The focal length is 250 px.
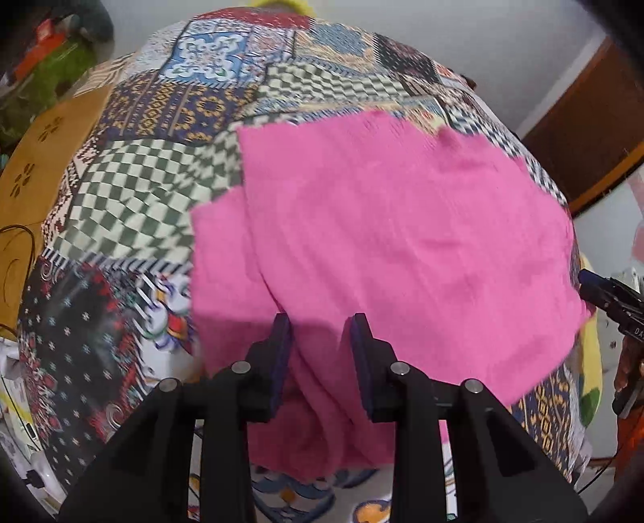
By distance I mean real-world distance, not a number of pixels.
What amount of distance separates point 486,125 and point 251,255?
0.35 m

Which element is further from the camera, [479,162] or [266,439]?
[479,162]

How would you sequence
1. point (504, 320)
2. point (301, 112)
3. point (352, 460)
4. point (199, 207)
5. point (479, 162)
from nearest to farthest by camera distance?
point (352, 460) → point (504, 320) → point (199, 207) → point (479, 162) → point (301, 112)

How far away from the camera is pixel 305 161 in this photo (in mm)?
159

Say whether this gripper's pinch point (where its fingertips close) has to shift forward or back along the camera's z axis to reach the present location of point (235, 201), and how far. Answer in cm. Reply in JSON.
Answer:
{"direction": "forward", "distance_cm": 2.5}

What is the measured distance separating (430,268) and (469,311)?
3.6 cm

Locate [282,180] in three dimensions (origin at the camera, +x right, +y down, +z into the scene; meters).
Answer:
(-0.025, -0.052, 0.151)

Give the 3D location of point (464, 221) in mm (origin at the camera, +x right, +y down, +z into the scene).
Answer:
(99, -27, 150)

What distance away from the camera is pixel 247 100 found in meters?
0.27

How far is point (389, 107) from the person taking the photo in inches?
9.24

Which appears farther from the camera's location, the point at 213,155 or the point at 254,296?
the point at 213,155

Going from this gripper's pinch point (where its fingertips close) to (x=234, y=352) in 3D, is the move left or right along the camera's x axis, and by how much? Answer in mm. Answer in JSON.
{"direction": "left", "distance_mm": 41}

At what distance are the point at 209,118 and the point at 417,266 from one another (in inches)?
12.28

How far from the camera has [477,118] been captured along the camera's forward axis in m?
0.25

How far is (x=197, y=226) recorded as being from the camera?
138 mm

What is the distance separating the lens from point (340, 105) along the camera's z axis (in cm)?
24.4

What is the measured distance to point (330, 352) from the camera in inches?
4.22

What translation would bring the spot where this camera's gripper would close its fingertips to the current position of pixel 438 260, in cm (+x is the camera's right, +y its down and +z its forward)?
(6.9, -3.5, 0.5)

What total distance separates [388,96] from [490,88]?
179.4 centimetres

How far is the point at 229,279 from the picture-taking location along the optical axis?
0.400 feet

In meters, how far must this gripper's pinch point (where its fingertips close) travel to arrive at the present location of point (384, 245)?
0.06

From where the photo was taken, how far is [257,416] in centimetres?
6.4

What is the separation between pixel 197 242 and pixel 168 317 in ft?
0.16

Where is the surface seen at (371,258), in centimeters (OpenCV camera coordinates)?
(2.7, -0.1, 13.2)

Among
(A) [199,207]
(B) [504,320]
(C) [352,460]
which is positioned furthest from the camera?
(A) [199,207]

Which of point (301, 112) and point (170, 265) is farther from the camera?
point (301, 112)

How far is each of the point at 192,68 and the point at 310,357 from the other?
43.5 centimetres
